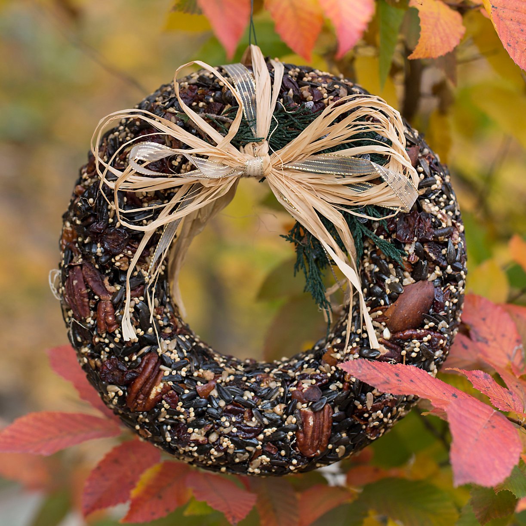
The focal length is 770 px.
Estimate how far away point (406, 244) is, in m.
0.40
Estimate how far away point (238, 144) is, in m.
0.40
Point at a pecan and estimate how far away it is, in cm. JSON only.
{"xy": [146, 385], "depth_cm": 39.7}
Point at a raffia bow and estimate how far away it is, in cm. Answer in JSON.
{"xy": [278, 169], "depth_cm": 39.7}
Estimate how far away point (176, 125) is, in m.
0.38
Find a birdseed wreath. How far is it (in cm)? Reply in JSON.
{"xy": [337, 226], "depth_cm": 40.1}
